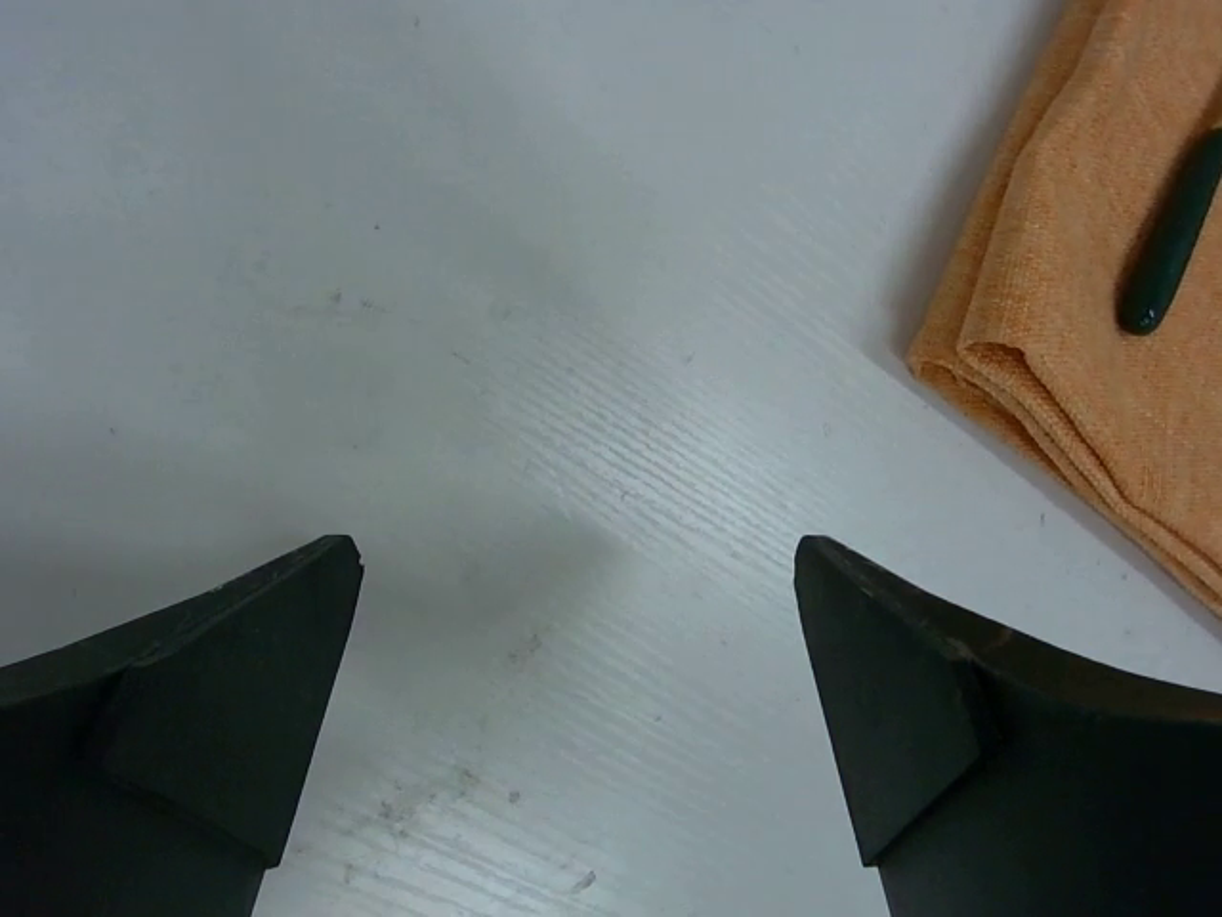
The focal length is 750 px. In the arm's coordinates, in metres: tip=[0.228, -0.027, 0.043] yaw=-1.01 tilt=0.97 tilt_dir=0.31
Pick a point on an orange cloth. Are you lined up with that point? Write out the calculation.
Orange cloth: pixel (1020, 342)
Going straight down, the gripper lands at: (538, 539)
Gap right in the image ≈ 0.120 m
Gap up in the image ≈ 0.051 m
Image right, in the arm's axes = (cos(yaw), sin(yaw)) = (cos(-1.01), sin(-1.01)) = (0.532, -0.847)
Image up, in the arm's axes = (-sin(yaw), cos(yaw)) = (0.847, 0.532)
Move = gap right × image right + gap up × image up = 0.120 × (0.532, -0.847) + 0.051 × (0.847, 0.532) = (0.107, -0.075) m
New position = tip + move = (0.228, -0.027) + (0.107, -0.075) = (0.335, -0.102) m
Length of the move = √(0.107² + (-0.075)²) = 0.131 m
Lined up (within 0.02 m)? 0.131 ≥ 0.02, so no
